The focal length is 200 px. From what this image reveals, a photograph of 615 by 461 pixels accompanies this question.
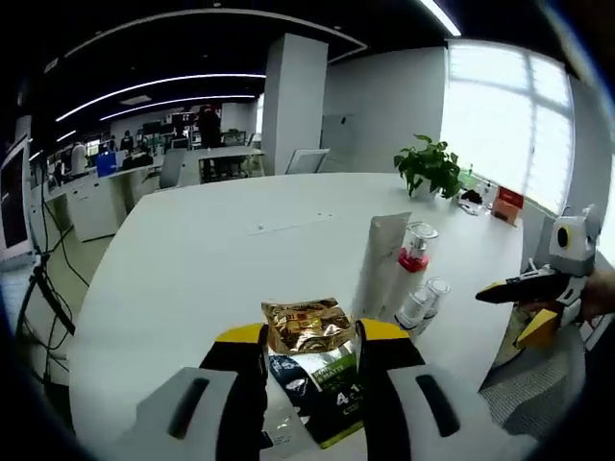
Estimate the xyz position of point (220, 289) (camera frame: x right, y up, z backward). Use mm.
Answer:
(-166, -109, -330)

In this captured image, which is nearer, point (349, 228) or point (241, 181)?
point (349, 228)

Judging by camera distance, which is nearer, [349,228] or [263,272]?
[263,272]

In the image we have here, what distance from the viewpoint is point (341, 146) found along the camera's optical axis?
11.073 feet

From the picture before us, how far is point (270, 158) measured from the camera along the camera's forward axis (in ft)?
9.387

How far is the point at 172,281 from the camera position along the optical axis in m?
0.323

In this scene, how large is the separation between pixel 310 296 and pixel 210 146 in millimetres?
4200

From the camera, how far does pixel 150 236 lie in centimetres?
45.3

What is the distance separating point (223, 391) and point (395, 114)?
3120 mm

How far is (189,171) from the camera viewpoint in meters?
1.827

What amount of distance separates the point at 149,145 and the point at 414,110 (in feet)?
18.283

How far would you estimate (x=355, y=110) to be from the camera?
9.662ft

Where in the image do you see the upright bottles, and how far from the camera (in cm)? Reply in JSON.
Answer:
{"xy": [407, 279], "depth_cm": 22.8}

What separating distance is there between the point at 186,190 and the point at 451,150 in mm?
2629

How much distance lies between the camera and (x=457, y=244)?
1.781 ft

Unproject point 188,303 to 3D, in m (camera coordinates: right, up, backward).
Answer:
(-0.212, -0.128, -0.286)

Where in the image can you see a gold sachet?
[306,324]

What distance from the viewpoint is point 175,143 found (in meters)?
3.117

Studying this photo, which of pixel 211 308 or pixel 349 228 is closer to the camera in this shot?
pixel 211 308
